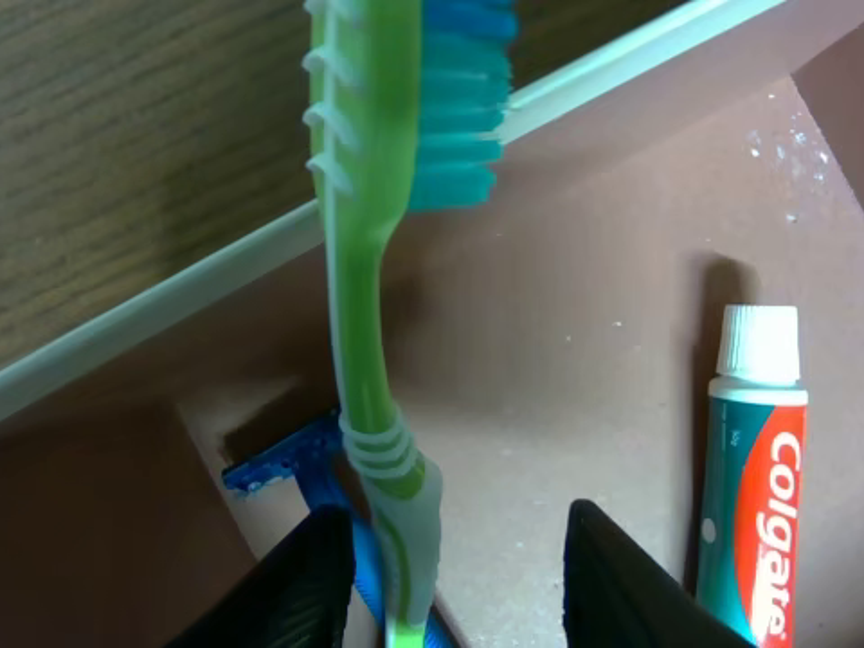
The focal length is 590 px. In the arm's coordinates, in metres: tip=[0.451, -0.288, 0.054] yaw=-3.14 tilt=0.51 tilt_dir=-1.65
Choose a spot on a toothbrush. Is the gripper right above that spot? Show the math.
Toothbrush: pixel (405, 62)
Spot straight below the gripper: (431, 466)
Gap right in the picture ≈ -0.005 m
Gap up in the picture ≈ 0.058 m
Picture right, in the arm's axes = (cos(yaw), sin(yaw)) = (cos(-3.14), sin(-3.14)) = (-1.000, -0.002)
Picture up, in the arm's axes = (-sin(yaw), cos(yaw)) = (0.002, -1.000)
Move = gap right × picture right + gap up × picture up = -0.005 × (-1.000, -0.002) + 0.058 × (0.002, -1.000) = (0.005, -0.058) m
Goal = tip + move = (0.451, -0.288) + (0.005, -0.058) = (0.456, -0.346) m
Length of the move = √(0.005² + (-0.058)²) = 0.058 m
Lined up (within 0.02 m)? 0.058 ≥ 0.02, so no
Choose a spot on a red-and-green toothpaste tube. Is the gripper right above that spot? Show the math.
Red-and-green toothpaste tube: pixel (749, 528)
Spot straight below the gripper: (431, 466)
Gap right in the picture ≈ 0.073 m
Gap up in the picture ≈ -0.010 m
Picture right, in the arm's axes = (cos(yaw), sin(yaw)) = (cos(-3.14), sin(-3.14)) = (-1.000, -0.002)
Picture up, in the arm's axes = (-sin(yaw), cos(yaw)) = (0.002, -1.000)
Move = gap right × picture right + gap up × picture up = 0.073 × (-1.000, -0.002) + (-0.010) × (0.002, -1.000) = (-0.073, 0.010) m
Goal = tip + move = (0.451, -0.288) + (-0.073, 0.010) = (0.378, -0.278) m
Length of the move = √((-0.073)² + 0.010²) = 0.074 m
Lined up (within 0.02 m)? 0.074 ≥ 0.02, so no
